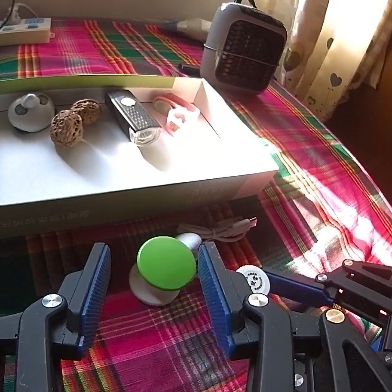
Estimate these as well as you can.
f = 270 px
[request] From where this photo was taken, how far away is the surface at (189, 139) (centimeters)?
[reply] 26.1
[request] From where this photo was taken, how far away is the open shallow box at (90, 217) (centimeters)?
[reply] 15.5
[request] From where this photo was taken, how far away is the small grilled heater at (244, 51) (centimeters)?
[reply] 32.1
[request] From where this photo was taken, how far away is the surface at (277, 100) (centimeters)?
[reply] 43.4
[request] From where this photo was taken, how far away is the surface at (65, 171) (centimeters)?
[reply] 18.3
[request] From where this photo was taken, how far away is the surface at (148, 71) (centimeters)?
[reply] 33.1
